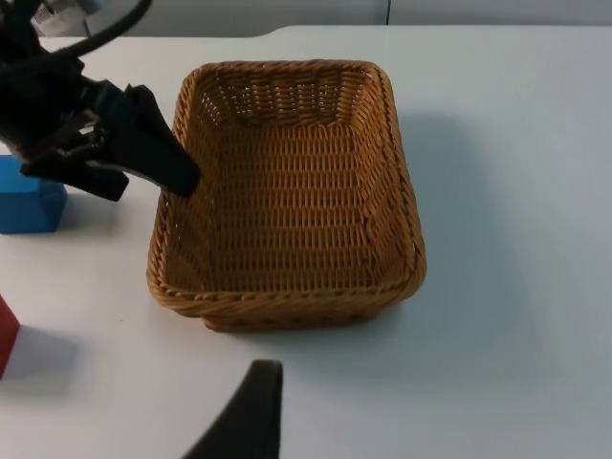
[request] Where in 3D space is the basket weave, relative to the camera? Use the camera axes x forward, y left, z up and give the answer in cm.
[reply] [51.2, 0.7, 1.1]
